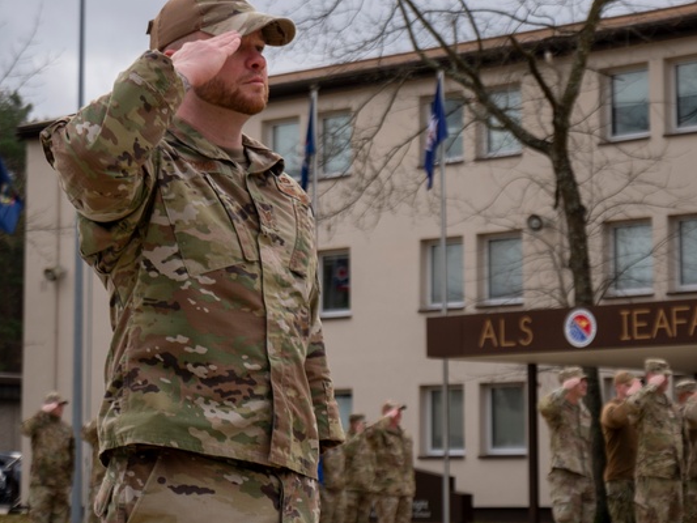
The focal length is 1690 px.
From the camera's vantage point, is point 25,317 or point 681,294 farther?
point 25,317

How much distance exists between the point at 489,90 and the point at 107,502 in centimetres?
2701

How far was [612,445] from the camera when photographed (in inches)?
670

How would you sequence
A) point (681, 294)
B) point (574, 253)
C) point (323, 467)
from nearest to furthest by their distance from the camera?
point (323, 467), point (574, 253), point (681, 294)

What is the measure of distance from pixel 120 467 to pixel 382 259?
35057mm

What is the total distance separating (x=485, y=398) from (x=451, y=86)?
279 inches

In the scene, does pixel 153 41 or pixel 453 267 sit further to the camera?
pixel 453 267

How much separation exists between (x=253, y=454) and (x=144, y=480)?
26cm

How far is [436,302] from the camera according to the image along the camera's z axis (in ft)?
126

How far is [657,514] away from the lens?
15.6 m

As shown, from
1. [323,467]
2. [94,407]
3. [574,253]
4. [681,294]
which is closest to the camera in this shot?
[323,467]

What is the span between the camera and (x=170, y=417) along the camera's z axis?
3.87 meters

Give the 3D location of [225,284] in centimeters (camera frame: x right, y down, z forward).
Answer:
(-29, 5, 402)

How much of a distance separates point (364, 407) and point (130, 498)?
115ft

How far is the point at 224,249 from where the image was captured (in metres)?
4.05

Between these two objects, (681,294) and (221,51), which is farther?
(681,294)

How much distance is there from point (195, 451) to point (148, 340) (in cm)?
30

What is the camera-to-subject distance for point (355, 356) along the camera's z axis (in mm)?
39231

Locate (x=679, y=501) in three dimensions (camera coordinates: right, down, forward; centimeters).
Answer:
(310, 225, 1577)

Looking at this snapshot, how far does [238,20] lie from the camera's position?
13.6 ft

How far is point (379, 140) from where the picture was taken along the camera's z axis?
39557 mm

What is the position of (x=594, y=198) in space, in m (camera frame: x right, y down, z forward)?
(5.02, -1.30, 34.39)

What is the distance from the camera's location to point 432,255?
3855cm
